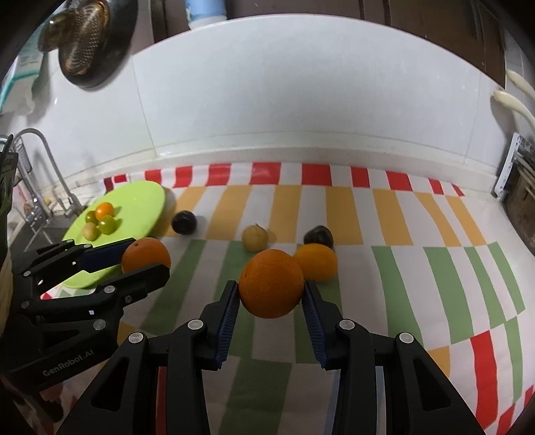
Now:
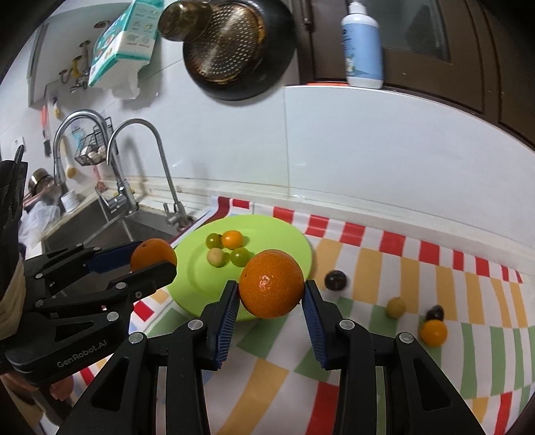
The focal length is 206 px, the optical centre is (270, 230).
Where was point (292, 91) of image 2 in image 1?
[139, 57]
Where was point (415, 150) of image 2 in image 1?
[264, 67]
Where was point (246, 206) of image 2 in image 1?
[125, 179]
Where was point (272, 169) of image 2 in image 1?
[137, 136]
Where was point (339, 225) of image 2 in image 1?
[204, 169]
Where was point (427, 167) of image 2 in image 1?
[285, 81]
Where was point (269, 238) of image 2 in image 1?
[136, 201]
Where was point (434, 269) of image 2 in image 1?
[323, 191]
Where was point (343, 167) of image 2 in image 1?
[194, 109]
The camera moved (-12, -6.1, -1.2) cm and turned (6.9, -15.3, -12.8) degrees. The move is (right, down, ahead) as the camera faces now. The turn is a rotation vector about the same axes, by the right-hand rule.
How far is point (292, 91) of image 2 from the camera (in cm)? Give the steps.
In image 1: (139, 57)
Lens distortion: too large to triangulate
Depth by eye ≈ 26.8 cm
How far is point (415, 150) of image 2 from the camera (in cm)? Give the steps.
In image 1: (264, 67)
Lens distortion: too large to triangulate
Depth by eye ≈ 23.5 cm
